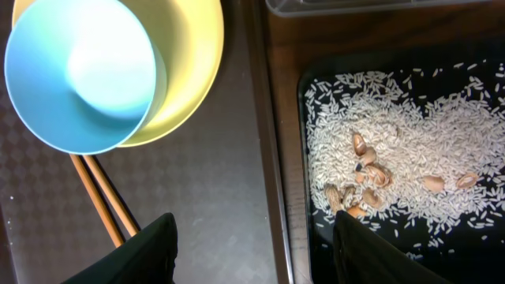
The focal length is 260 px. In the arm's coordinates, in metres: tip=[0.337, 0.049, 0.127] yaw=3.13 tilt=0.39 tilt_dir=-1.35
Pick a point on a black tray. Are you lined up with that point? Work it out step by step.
Black tray: at (470, 265)
Spot straight below the gripper: (264, 171)
Error right in the picture ≈ 0.174 m
Error up in the picture ≈ -0.077 m
Picture right, in the arm's axes = (cos(yaw), sin(yaw)) = (cos(3.13), sin(3.13)) = (-1.000, 0.012)
Picture up, in the arm's axes = (-sin(yaw), cos(yaw)) = (-0.012, -1.000)
Move = error right · picture right + error up · picture up = 0.174 · (-1.000, 0.012) + (-0.077) · (-0.012, -1.000) = (-0.173, 0.079) m
Target = tip + move = (0.337, 0.049) + (-0.173, 0.079) = (0.164, 0.128) m
Distance to move = √((-0.173)² + 0.079²) = 0.190 m
Lined up (within 0.02 m)? 0.190 ≥ 0.02, so no
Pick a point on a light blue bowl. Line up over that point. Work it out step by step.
Light blue bowl: at (81, 62)
Spot straight below the gripper: (264, 171)
Error right in the picture ≈ -0.168 m
Error up in the picture ≈ 0.098 m
Picture right, in the arm's axes = (cos(yaw), sin(yaw)) = (cos(3.13), sin(3.13)) = (-1.000, 0.012)
Picture up, in the arm's axes = (-sin(yaw), cos(yaw)) = (-0.012, -1.000)
Move = error right · picture right + error up · picture up = -0.168 · (-1.000, 0.012) + 0.098 · (-0.012, -1.000) = (0.167, -0.100) m
Target = tip + move = (0.337, 0.049) + (0.167, -0.100) = (0.504, -0.051) m
Distance to move = √(0.167² + (-0.100)²) = 0.195 m
Lined up to begin with (within 0.02 m)? 0.195 ≥ 0.02, so no
